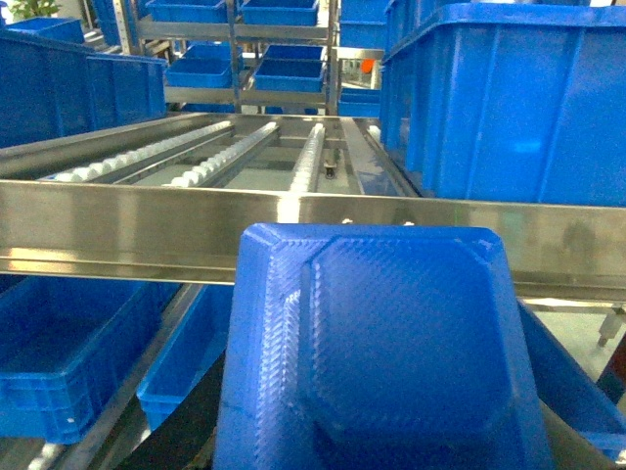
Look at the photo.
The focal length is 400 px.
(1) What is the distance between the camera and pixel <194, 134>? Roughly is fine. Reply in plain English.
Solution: Pixel <194, 134> sits about 91 centimetres away.
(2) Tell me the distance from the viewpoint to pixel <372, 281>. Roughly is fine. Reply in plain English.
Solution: Roughly 6 centimetres.
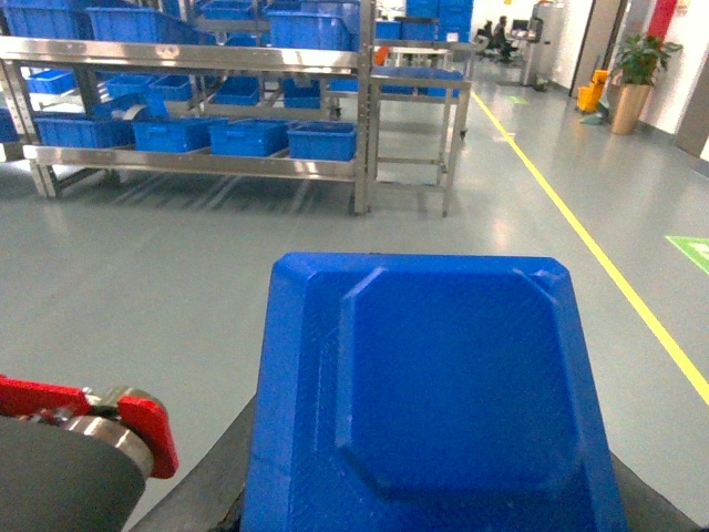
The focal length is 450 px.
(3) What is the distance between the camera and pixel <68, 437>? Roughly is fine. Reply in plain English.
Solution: Pixel <68, 437> sits about 35 centimetres away.
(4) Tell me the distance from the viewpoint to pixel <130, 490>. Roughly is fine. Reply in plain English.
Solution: Roughly 36 centimetres.
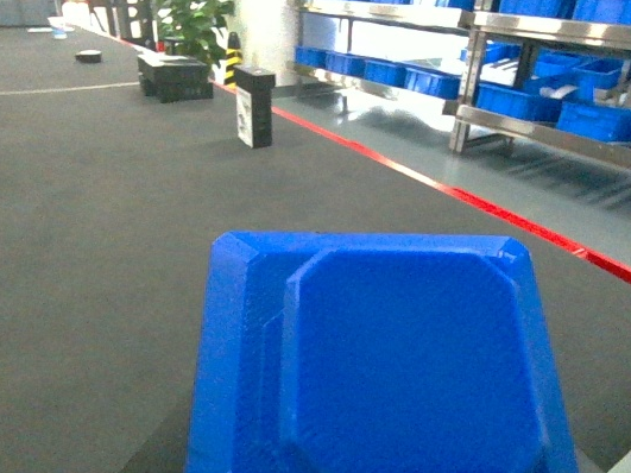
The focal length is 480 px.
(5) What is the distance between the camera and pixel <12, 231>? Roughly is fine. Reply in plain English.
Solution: Pixel <12, 231> sits about 58 centimetres away.
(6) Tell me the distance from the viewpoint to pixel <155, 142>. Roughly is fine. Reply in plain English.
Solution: Roughly 91 centimetres.
